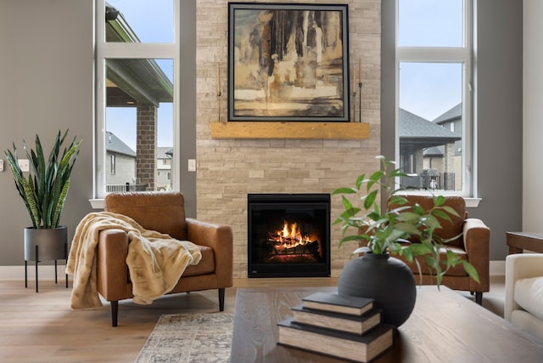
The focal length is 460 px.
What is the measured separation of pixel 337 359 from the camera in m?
1.32

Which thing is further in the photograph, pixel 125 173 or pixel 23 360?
pixel 125 173

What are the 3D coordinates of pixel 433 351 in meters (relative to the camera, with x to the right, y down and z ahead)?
(0.50, 0.52, 1.41)

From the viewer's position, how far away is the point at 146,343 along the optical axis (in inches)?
99.7

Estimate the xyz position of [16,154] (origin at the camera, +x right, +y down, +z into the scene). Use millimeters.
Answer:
(-2324, -247, 4156)

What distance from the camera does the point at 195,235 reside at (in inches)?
137

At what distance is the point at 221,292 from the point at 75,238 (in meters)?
1.07

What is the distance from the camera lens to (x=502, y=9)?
449 centimetres

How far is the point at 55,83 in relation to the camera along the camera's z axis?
14.0 feet

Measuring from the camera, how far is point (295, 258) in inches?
170

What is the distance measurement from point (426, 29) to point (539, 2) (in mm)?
1011

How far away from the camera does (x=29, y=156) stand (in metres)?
3.98

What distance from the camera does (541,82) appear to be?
4223 millimetres

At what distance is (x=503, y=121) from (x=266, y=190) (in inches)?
95.5

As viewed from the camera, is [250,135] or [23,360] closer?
[23,360]

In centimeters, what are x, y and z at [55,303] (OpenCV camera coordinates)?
(-163, 91, 344)

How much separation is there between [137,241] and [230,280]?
71 centimetres

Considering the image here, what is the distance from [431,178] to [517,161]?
83cm

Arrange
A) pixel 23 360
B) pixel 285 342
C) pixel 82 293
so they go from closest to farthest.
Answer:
pixel 285 342, pixel 23 360, pixel 82 293

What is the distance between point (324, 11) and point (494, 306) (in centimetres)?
295

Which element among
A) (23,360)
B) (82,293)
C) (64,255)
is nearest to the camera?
(23,360)

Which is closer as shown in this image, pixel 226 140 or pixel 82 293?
pixel 82 293

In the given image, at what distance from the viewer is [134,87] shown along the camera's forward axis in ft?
14.6
